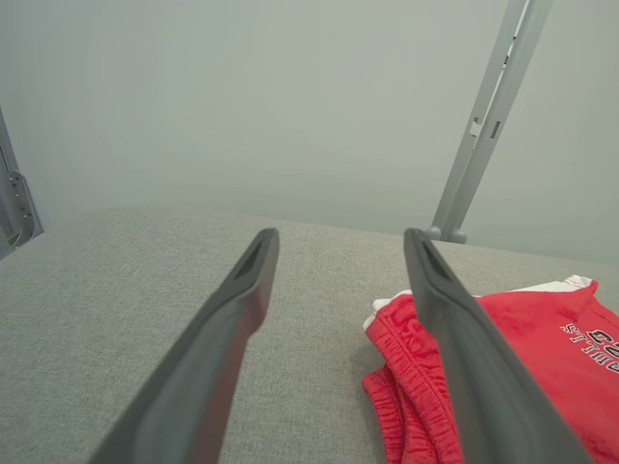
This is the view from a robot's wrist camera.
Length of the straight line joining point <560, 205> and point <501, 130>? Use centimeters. Roughly 25.1 centimeters.
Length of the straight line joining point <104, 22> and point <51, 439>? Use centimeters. Roughly 65.9 centimeters.
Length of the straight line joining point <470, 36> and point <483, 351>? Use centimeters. Roughly 64.6 centimeters.
